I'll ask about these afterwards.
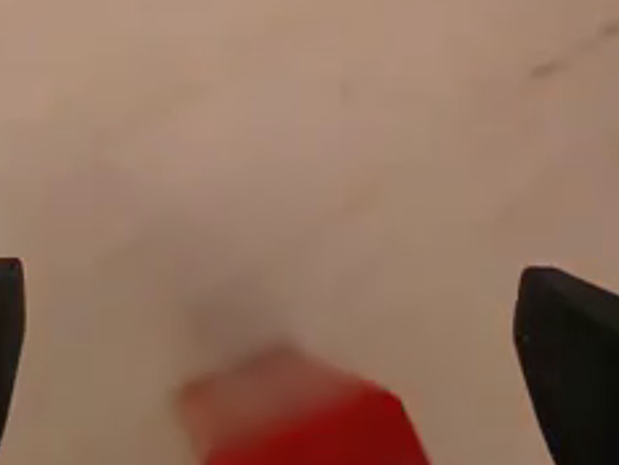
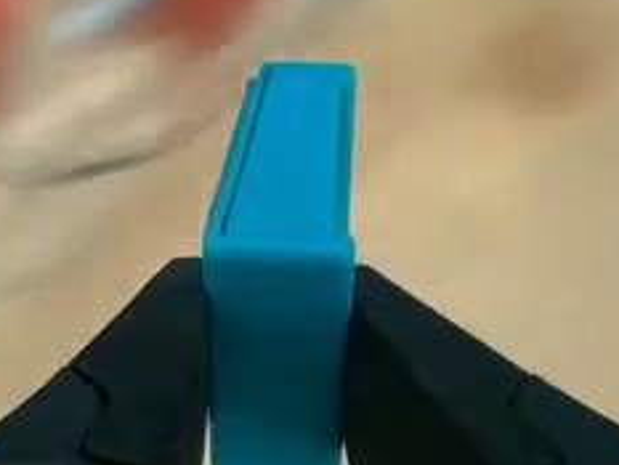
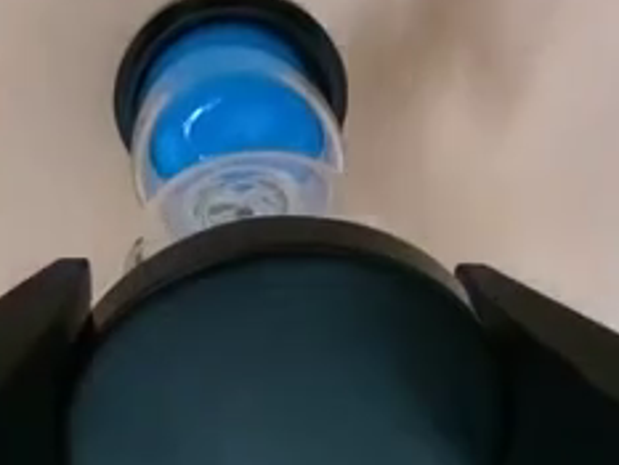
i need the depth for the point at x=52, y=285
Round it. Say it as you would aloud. Nine centimetres.
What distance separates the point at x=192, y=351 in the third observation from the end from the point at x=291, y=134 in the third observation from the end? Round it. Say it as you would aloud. Five centimetres.
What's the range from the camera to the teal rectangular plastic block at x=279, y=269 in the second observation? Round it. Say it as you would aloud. Nine centimetres.
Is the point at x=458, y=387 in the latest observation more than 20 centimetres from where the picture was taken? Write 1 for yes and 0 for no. 0
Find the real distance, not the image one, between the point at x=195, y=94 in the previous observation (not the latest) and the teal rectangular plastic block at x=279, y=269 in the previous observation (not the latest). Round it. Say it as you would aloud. Twenty-three centimetres.
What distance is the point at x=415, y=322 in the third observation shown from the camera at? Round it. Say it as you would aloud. Nine centimetres.
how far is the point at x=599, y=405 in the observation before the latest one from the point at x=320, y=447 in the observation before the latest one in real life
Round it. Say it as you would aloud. Twenty-five centimetres.
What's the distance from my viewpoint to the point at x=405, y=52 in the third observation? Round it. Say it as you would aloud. Twenty-one centimetres.
